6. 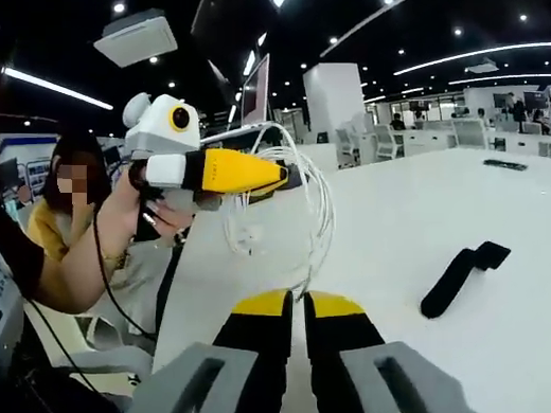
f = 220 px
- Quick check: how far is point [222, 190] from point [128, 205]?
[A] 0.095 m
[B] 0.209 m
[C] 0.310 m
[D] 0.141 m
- [D] 0.141 m
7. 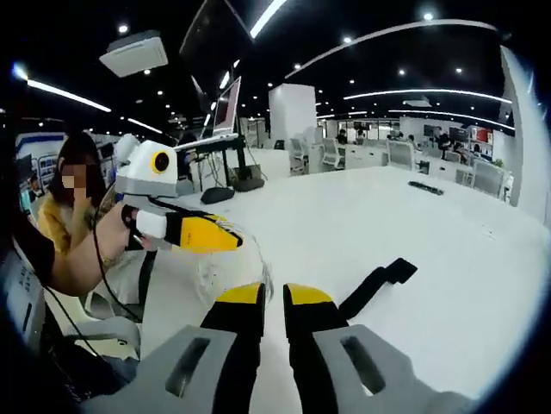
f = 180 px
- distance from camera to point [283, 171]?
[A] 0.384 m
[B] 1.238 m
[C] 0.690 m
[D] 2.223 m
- [D] 2.223 m
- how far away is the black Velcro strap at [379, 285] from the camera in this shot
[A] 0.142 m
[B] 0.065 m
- [A] 0.142 m
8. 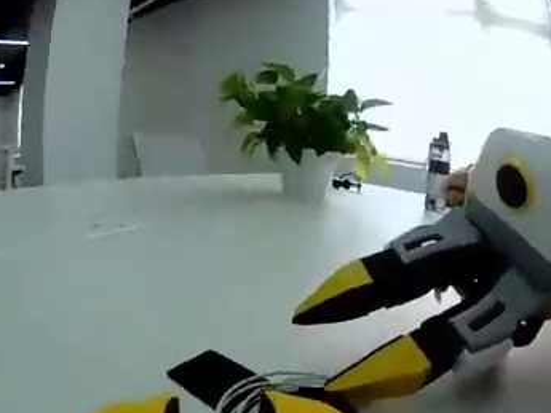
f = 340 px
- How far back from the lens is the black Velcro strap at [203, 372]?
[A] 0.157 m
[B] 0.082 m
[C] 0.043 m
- [A] 0.157 m
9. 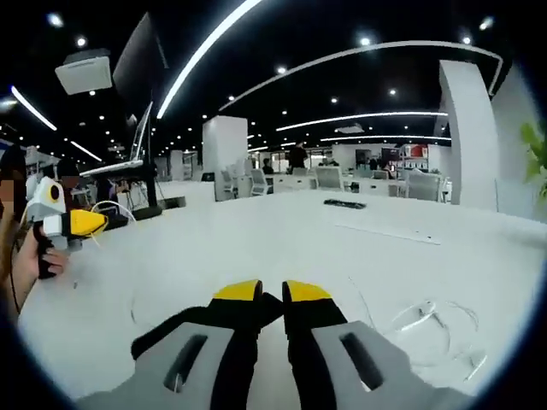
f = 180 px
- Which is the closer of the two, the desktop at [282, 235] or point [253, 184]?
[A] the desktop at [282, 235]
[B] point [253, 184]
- [A] the desktop at [282, 235]
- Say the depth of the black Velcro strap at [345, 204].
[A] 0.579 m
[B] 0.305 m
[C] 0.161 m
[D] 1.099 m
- [A] 0.579 m
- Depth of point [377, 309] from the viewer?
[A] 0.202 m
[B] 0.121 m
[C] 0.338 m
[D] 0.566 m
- [B] 0.121 m
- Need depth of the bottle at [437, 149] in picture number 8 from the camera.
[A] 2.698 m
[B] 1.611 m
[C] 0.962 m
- [C] 0.962 m
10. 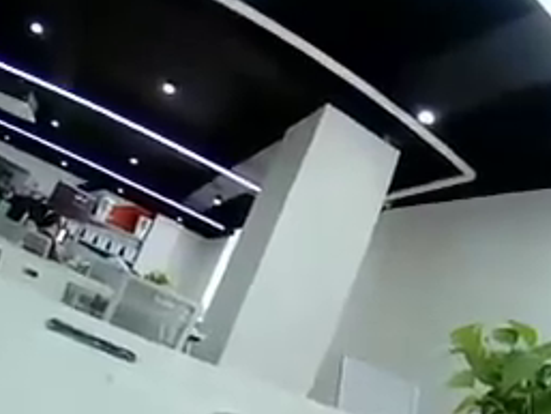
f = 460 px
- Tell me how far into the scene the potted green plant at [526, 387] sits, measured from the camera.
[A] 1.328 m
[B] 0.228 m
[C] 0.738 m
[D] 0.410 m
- [C] 0.738 m
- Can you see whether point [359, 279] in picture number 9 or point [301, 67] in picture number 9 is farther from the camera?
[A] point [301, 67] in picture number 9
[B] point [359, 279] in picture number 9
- [A] point [301, 67] in picture number 9
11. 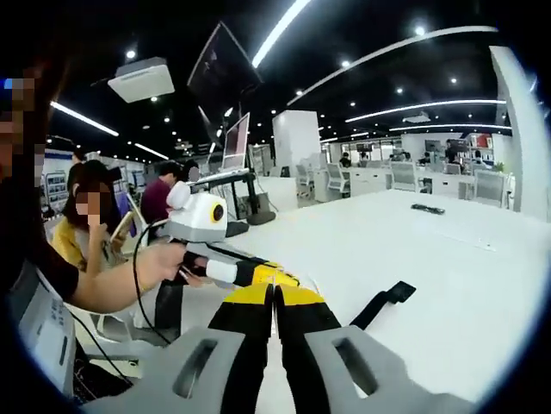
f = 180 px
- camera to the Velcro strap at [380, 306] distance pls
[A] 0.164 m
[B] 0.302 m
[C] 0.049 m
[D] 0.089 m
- [A] 0.164 m
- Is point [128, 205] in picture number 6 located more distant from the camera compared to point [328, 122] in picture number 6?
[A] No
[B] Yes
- [A] No
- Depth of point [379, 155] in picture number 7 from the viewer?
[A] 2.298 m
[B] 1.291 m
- [A] 2.298 m
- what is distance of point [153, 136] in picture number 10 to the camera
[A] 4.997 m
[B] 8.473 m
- [A] 4.997 m
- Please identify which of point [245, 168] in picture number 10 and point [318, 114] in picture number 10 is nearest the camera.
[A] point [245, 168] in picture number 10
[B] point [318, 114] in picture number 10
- [B] point [318, 114] in picture number 10
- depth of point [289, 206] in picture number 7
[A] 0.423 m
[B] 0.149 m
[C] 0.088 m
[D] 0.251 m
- [A] 0.423 m
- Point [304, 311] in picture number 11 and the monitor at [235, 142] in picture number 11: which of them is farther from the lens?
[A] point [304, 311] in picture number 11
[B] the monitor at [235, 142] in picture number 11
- [B] the monitor at [235, 142] in picture number 11
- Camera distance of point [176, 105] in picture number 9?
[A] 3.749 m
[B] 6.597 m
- [A] 3.749 m
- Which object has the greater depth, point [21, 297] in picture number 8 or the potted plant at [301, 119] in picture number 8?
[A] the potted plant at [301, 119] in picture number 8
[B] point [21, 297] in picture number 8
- [A] the potted plant at [301, 119] in picture number 8
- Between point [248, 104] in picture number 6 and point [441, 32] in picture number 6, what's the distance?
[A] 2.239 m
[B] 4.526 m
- [B] 4.526 m
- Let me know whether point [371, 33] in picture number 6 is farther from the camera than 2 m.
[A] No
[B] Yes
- [B] Yes
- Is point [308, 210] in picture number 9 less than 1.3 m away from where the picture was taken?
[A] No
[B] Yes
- [B] Yes
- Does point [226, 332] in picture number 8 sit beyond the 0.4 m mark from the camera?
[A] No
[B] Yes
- [A] No
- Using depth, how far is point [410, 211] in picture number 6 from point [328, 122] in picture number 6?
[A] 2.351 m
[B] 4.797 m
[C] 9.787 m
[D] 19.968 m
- [B] 4.797 m
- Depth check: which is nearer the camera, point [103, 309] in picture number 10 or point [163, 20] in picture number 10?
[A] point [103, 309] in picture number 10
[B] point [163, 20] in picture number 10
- [A] point [103, 309] in picture number 10
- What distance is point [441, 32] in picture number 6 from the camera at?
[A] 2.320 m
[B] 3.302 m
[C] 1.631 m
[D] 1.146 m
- [A] 2.320 m
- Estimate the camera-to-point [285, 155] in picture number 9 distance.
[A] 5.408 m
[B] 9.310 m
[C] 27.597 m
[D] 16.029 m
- [A] 5.408 m
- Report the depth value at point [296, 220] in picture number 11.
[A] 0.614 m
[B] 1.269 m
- [A] 0.614 m
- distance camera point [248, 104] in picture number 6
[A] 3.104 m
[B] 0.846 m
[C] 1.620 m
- [B] 0.846 m
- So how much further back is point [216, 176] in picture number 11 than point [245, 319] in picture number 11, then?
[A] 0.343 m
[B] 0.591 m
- [B] 0.591 m
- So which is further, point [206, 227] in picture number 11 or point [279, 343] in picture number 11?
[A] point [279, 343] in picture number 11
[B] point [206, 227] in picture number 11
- [B] point [206, 227] in picture number 11
